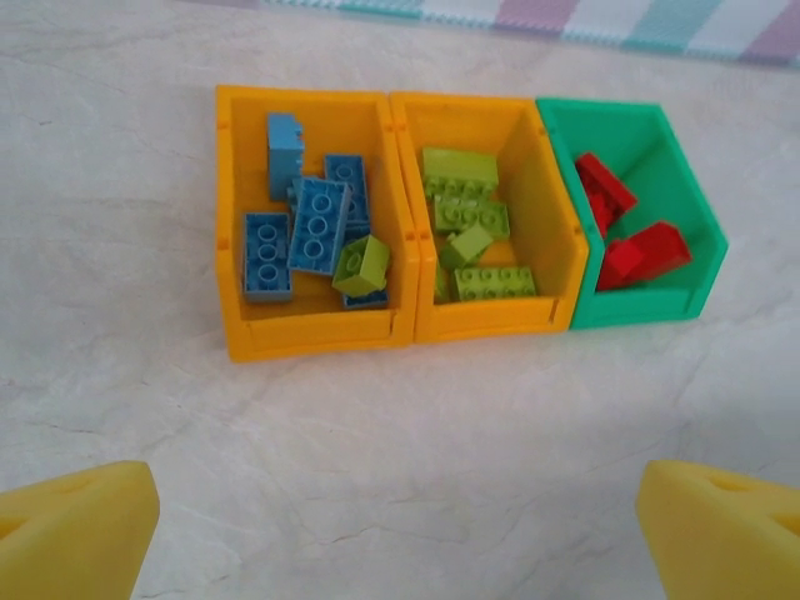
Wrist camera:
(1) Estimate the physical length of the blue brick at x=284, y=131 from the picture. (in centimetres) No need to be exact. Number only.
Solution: 6
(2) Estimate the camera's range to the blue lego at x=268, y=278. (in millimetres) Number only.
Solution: 348
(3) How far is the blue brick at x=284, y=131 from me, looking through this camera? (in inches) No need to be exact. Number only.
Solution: 13
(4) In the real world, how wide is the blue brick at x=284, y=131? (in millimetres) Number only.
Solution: 23
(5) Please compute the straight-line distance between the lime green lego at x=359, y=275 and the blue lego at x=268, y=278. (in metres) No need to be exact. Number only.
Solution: 0.08
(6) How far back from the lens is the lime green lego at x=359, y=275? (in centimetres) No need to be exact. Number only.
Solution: 31
